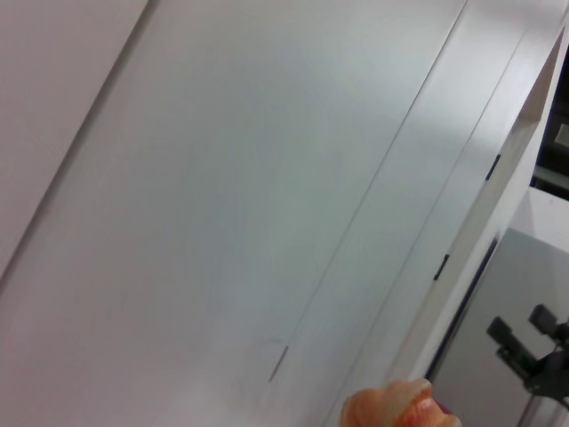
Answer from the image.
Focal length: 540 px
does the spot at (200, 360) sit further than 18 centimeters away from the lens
Yes.
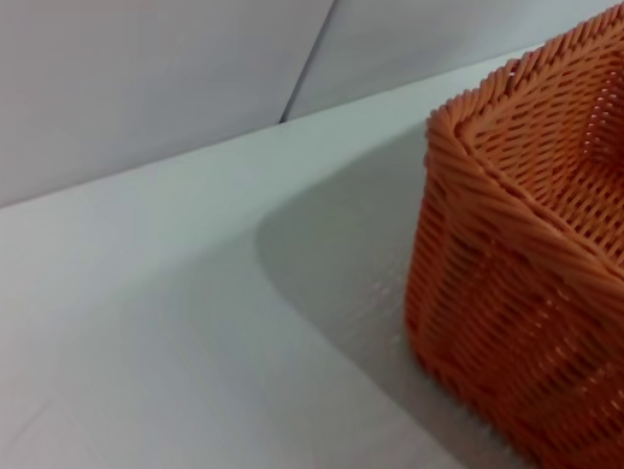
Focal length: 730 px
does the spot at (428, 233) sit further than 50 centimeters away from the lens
No.
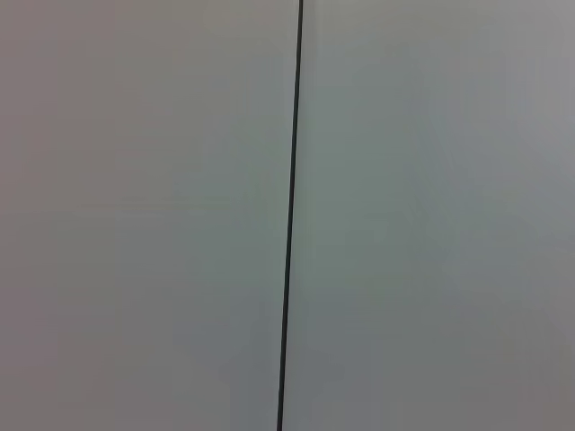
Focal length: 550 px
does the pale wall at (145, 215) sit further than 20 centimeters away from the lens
Yes.
